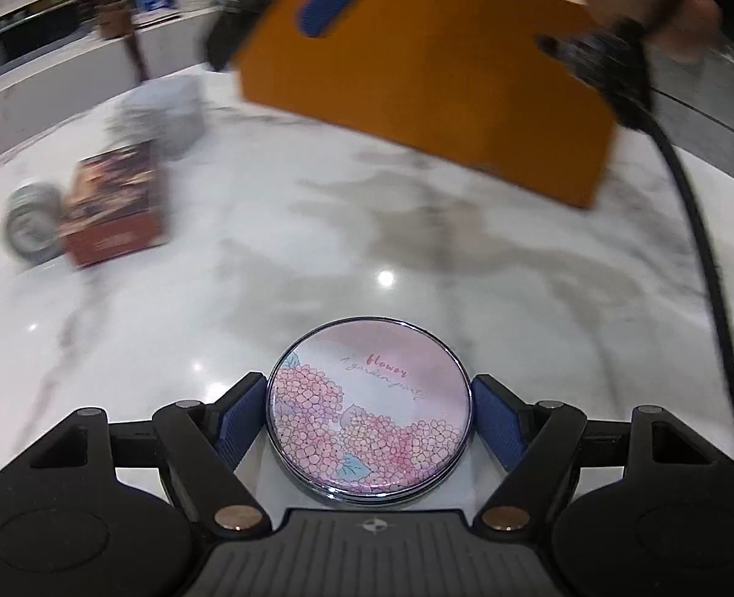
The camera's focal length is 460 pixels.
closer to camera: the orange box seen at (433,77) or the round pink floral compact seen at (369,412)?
I'd say the round pink floral compact.
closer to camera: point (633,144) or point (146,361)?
I'd say point (146,361).
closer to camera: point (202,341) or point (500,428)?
I'd say point (500,428).
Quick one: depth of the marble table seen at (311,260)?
Approximately 0.215 metres.
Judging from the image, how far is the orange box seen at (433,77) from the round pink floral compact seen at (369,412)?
I get 0.202 metres.
